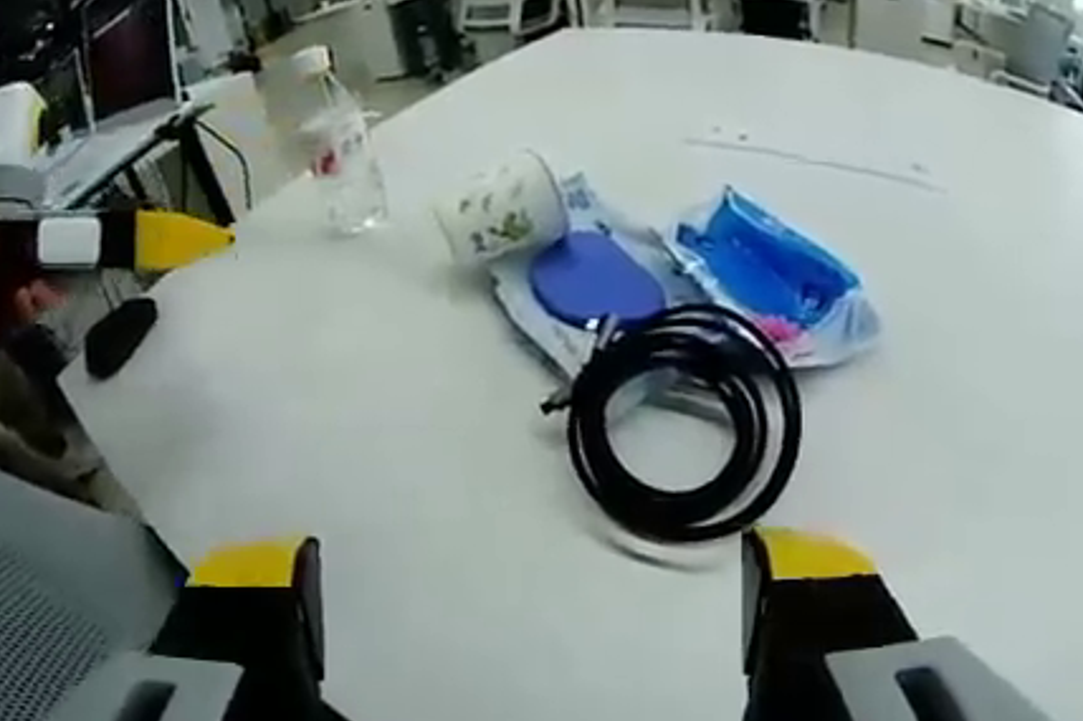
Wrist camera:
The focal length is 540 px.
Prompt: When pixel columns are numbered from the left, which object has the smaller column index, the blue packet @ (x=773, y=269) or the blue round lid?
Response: the blue round lid

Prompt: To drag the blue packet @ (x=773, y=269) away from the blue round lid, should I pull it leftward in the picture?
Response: no

